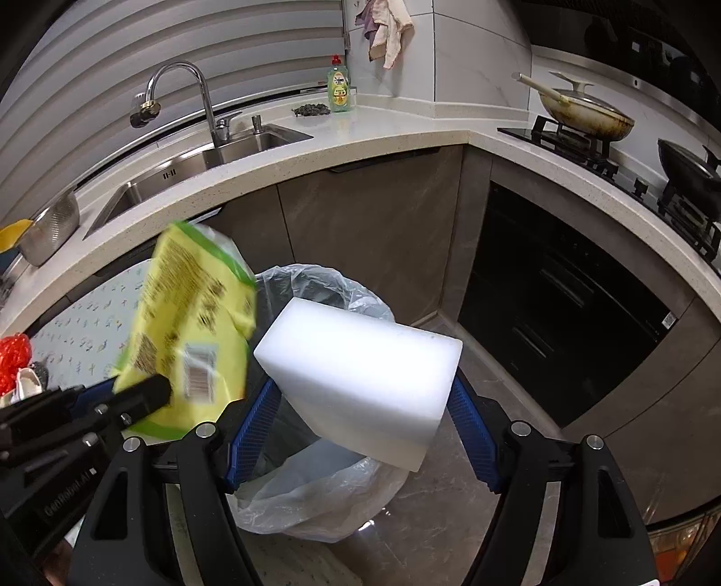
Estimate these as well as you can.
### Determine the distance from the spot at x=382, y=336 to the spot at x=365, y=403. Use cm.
~2.3 cm

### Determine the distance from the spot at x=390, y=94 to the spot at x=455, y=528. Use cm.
~142.2 cm

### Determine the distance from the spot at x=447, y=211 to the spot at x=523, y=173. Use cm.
~27.2 cm

